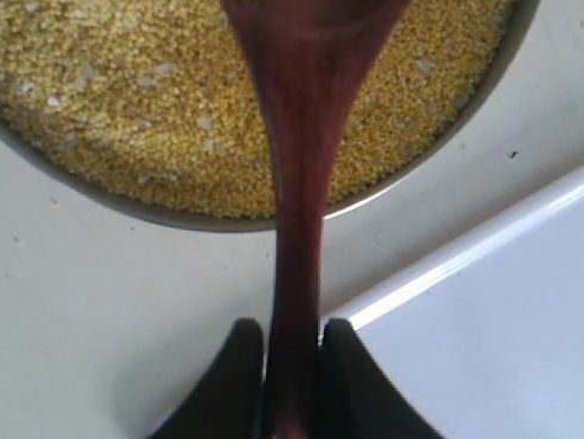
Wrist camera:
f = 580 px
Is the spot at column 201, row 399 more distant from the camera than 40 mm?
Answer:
yep
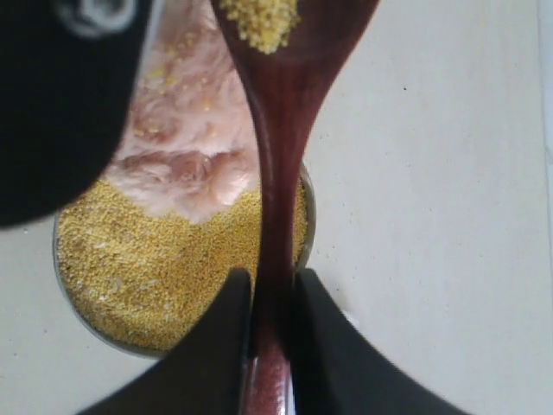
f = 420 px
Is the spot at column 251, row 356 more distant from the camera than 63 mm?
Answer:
yep
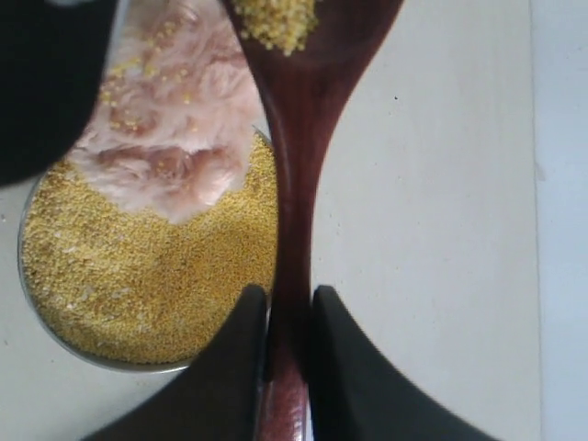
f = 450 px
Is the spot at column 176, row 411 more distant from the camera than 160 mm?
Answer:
nope
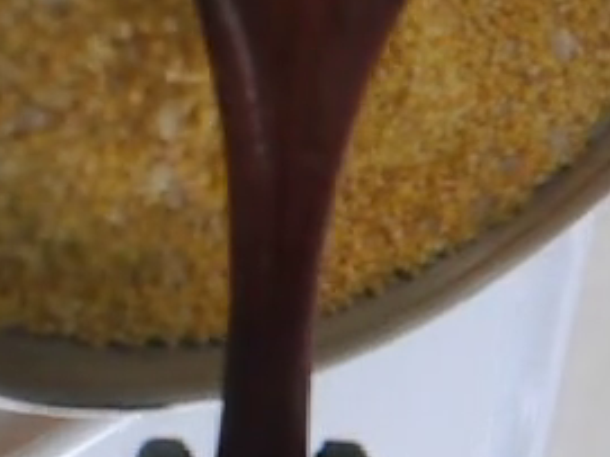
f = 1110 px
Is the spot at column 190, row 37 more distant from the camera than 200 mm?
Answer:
nope
